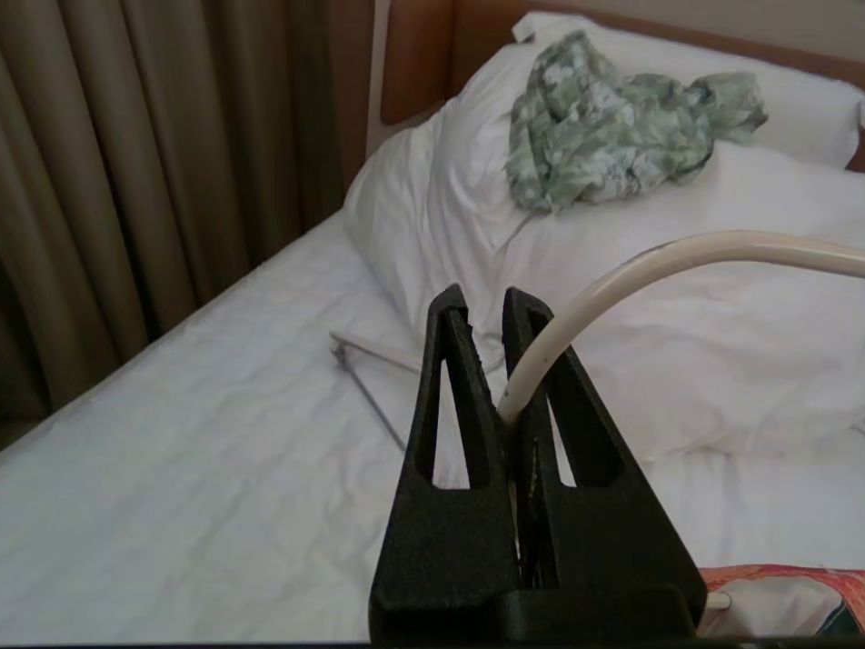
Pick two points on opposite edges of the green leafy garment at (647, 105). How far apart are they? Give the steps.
True size: about 43.3 cm
Edge pixels: (509, 132), (756, 84)
Size in pixels = sqrt((756 - 509)^2 + (132 - 84)^2) = 252 px
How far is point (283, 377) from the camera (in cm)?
101.0
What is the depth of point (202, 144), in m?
1.69
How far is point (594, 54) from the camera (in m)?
1.00
